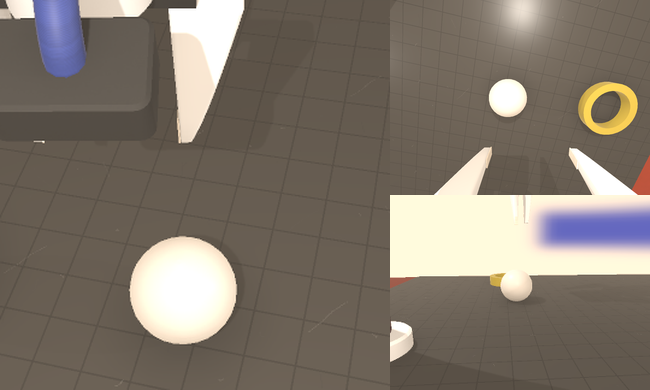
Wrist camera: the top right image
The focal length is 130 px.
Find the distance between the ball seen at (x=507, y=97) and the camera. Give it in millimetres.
Maybe 204 millimetres.

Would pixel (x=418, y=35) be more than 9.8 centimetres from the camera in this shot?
Yep.

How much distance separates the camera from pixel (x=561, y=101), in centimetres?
Maybe 27.6 centimetres.

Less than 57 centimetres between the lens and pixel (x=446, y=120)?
Yep.

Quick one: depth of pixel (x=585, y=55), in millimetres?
Its depth is about 255 millimetres.

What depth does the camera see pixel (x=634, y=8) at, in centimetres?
Depth: 23.8 centimetres.

